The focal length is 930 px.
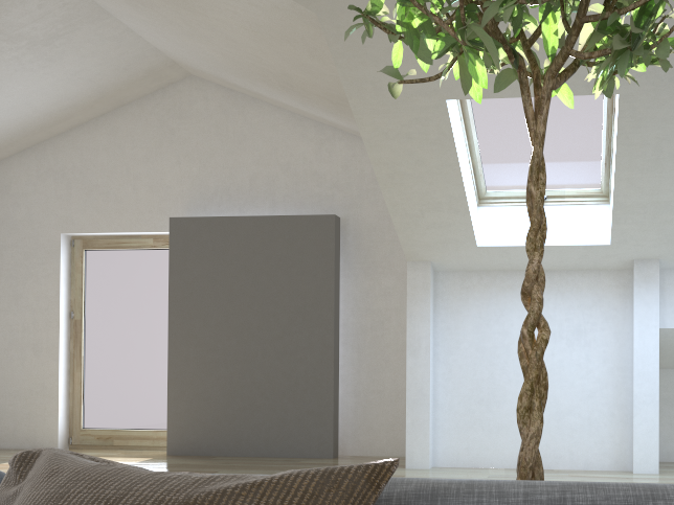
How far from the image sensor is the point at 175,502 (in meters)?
1.05

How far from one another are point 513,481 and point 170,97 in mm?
8806

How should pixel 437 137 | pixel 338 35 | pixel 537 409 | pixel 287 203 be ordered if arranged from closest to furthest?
pixel 537 409 → pixel 338 35 → pixel 437 137 → pixel 287 203

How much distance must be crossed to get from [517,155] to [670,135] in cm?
133

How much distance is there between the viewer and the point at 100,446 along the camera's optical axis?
956cm

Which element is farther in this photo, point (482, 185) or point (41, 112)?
point (41, 112)

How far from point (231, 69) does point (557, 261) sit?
3215mm

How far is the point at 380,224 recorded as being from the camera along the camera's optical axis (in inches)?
350

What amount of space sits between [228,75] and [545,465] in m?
4.43

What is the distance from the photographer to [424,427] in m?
7.53

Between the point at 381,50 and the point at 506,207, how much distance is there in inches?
89.9

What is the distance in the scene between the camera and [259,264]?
881 cm

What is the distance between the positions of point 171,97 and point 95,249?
5.60 ft

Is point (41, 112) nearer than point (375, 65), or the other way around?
point (375, 65)

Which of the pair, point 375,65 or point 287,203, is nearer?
point 375,65

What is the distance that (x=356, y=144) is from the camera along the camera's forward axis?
9.04 m

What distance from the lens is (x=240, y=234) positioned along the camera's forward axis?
8.90 meters

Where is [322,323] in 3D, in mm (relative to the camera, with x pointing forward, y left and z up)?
(8591, 128, -654)

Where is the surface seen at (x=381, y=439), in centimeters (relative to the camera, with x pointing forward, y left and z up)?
(863, -41, -176)

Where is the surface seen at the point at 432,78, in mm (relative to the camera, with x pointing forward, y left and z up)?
(1802, -184, 328)

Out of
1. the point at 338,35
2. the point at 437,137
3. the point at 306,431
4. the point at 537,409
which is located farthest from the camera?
the point at 306,431

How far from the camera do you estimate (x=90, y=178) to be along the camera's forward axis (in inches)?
383

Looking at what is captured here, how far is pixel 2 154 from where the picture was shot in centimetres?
987
